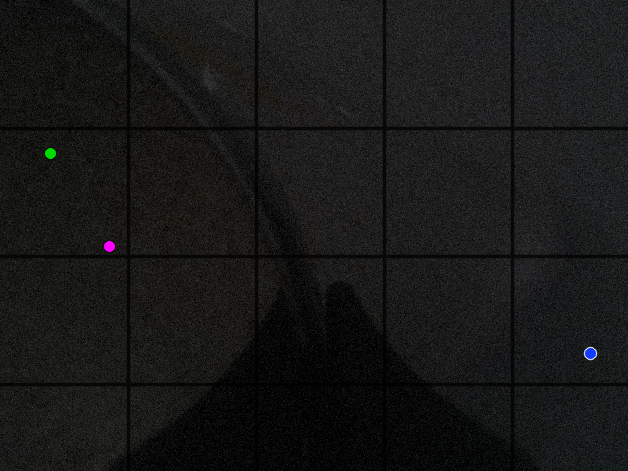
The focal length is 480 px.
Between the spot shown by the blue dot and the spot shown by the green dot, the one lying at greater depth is the spot shown by the blue dot.
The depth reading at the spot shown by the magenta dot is 11.9 cm.
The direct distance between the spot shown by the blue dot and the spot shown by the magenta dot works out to 16.0 cm.
